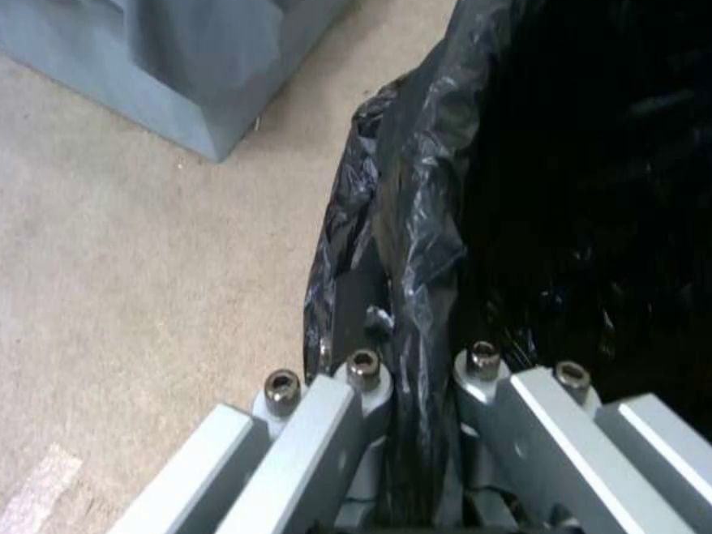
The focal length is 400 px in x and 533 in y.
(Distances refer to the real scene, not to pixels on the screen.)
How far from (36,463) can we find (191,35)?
1.298ft

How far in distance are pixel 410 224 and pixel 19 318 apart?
0.62 m

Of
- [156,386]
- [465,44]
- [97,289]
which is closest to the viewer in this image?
[465,44]

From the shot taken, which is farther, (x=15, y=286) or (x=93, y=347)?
(x=15, y=286)

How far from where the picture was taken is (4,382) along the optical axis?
1.541 feet

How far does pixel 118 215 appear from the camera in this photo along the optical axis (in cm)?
58.0

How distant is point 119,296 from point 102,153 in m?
0.24

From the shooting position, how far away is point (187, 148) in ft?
2.04

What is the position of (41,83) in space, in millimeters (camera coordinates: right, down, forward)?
(-619, -272, 757)

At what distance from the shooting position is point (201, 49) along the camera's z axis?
1.477 feet

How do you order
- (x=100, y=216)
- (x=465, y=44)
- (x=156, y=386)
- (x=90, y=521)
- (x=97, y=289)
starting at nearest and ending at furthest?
(x=465, y=44) → (x=90, y=521) → (x=156, y=386) → (x=97, y=289) → (x=100, y=216)

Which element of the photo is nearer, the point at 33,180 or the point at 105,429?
the point at 105,429

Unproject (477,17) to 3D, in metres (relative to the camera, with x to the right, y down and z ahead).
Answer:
(0.035, -0.054, 0.116)

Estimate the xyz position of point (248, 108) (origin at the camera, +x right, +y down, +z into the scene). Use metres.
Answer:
(-0.168, -0.186, 0.615)

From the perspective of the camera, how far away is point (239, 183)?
586mm

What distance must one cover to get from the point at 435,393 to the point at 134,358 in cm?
47.5

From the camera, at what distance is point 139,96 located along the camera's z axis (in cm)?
59.6

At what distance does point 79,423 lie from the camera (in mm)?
439

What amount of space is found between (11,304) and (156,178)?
9.03 inches

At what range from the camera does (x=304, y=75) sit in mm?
688

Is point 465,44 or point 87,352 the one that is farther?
point 87,352

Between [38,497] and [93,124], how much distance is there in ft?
1.58

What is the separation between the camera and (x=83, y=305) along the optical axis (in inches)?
20.20
